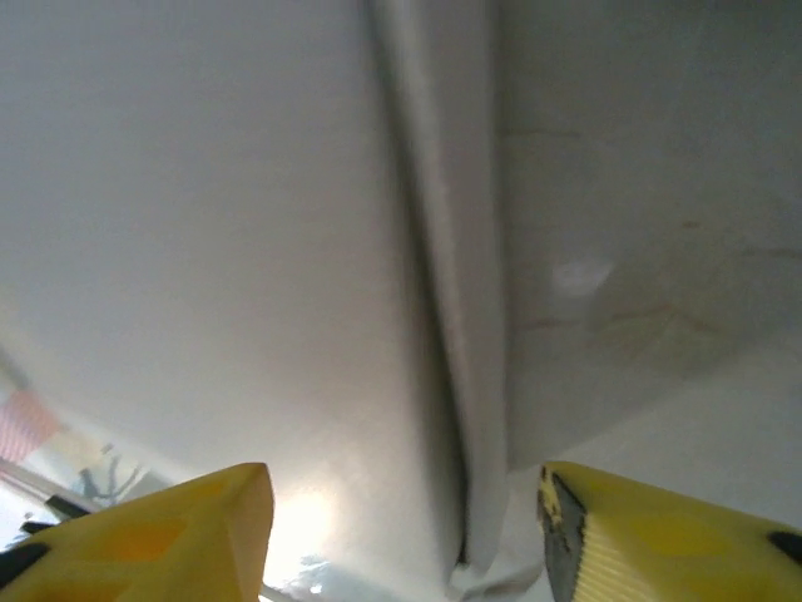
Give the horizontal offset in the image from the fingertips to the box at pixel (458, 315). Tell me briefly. Best guess: 12 millimeters to the right.
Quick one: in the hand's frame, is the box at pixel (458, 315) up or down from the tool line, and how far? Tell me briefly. Approximately 22 millimeters up.
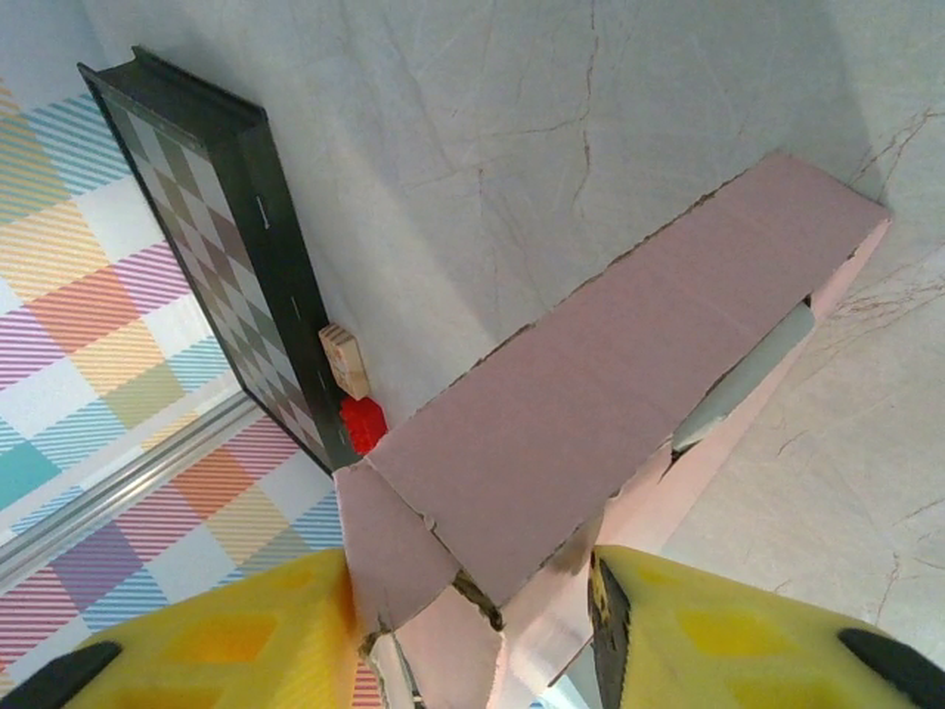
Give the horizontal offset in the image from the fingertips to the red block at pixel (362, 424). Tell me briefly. Best guess: 88 millimeters to the left.
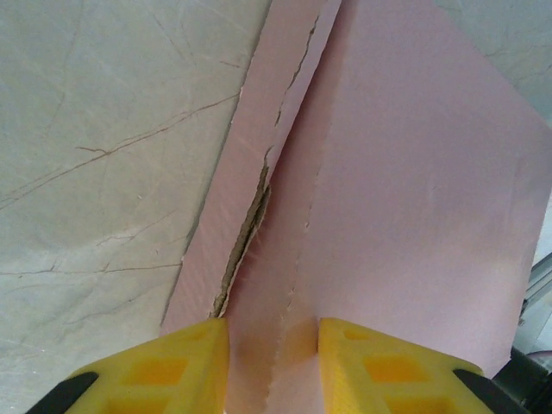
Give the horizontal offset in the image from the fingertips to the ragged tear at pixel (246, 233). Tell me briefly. Best guess: 7 millimeters to the left.
